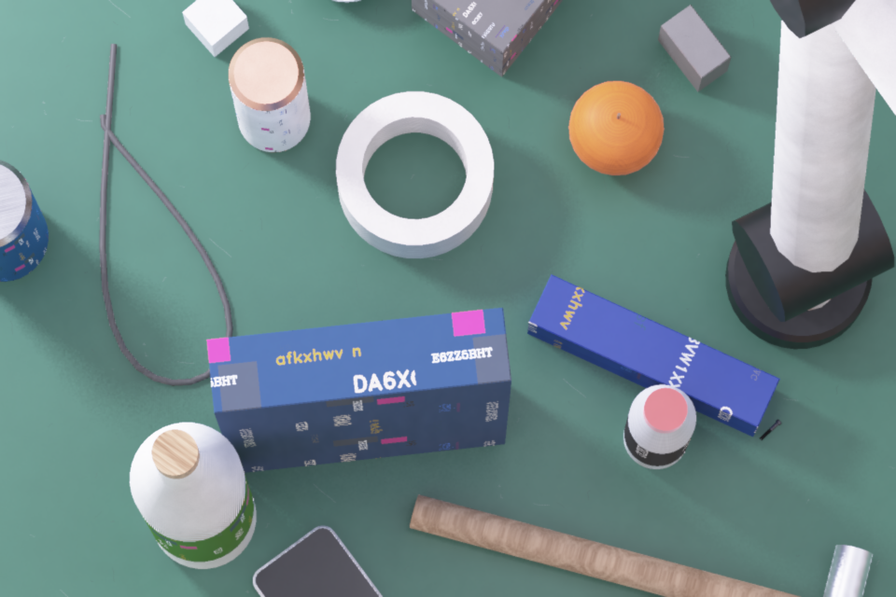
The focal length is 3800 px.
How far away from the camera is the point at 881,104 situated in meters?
2.790

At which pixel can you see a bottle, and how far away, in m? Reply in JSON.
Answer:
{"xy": [193, 494], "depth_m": 2.501}

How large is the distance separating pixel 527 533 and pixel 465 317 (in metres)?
0.270

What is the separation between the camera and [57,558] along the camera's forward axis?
8.938 ft

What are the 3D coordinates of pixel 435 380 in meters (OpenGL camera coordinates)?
(-0.008, -0.053, -2.479)

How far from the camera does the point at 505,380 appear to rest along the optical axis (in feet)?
8.133

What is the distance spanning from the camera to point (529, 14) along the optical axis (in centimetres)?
272.9

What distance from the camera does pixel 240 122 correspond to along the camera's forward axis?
274.1 centimetres

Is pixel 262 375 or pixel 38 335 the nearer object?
pixel 262 375

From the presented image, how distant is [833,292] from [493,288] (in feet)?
0.888

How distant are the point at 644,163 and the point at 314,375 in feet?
1.247

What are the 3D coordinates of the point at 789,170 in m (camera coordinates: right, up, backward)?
(0.219, 0.082, -2.442)

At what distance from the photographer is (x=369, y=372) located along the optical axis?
2.480m

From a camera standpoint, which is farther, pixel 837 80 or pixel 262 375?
pixel 262 375

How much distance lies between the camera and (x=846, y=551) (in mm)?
2701

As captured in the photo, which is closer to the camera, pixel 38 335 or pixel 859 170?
pixel 859 170

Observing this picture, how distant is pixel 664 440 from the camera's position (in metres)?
2.643

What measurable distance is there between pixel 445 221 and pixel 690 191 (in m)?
0.188
